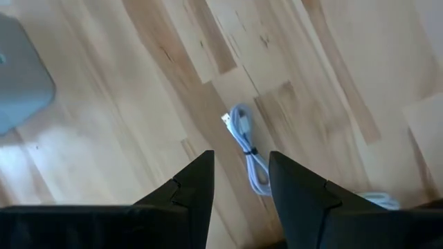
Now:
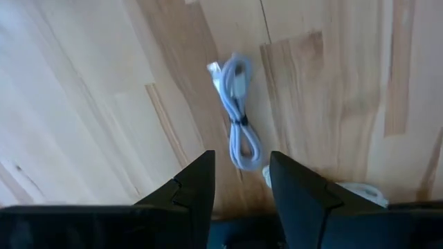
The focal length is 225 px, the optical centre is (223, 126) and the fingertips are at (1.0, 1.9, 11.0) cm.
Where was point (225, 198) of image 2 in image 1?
[254, 230]
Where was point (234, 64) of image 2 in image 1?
[237, 109]
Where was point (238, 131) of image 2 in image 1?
[252, 161]
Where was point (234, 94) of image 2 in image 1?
[242, 131]
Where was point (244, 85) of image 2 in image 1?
[248, 123]
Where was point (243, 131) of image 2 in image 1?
[256, 159]
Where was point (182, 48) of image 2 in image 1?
[203, 110]
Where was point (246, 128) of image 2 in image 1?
[256, 156]
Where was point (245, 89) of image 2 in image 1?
[249, 126]
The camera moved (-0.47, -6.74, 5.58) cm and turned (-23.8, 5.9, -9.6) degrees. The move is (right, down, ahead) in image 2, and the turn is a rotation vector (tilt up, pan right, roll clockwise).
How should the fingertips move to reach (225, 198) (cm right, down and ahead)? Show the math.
In image 1: (254, 230)
Lens distortion: small
Without the rotation = (254, 230) rotated by (23.8, -5.9, 9.6) degrees = (220, 131)
Shift in y = 131 - 198 = -67 px
Pixels from centre = 131 - 126 = 5 px
Depth = (focal length · move down - pixels from centre · move ahead) / shift = (225 · (-6.74) - 5 · 5.58) / (-67) = (-1516.5 - 27.9) / (-67) = -1544.4 / (-67) = 23.1 cm
Right of the camera = (x - centre x) · depth / focal length = (225 - 223) · 23.1 / 225 = 0.2 cm
Down from the camera = (y - centre y) · depth / focal length = (198 - 126) · 23.1 / 225 = 7.4 cm
Offset = (right, down, depth) - fingertips = (0.2, 7.4, 23.1) - (1.0, 1.9, 11.0) = (-0.8, 5.5, 12.1) cm
Between the fingers? no
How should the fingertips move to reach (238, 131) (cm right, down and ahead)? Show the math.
In image 1: (252, 161)
Lens distortion: small
Without the rotation = (252, 161) rotated by (23.8, -5.9, 9.6) degrees = (230, 69)
Shift in y = 69 - 131 = -62 px
Pixels from centre = 69 - 126 = -57 px
Depth = (focal length · move down - pixels from centre · move ahead) / shift = (225 · (-6.74) - (-57) · 5.58) / (-62) = (-1516.5 - (-318.06)) / (-62) = -1198.44 / (-62) = 19.3 cm
Right of the camera = (x - centre x) · depth / focal length = (238 - 223) · 19.3 / 225 = 1.3 cm
Down from the camera = (y - centre y) · depth / focal length = (131 - 126) · 19.3 / 225 = 0.4 cm
Offset = (right, down, depth) - fingertips = (1.3, 0.4, 19.3) - (1.0, 1.9, 11.0) = (0.3, -1.5, 8.3) cm
Between the fingers? no
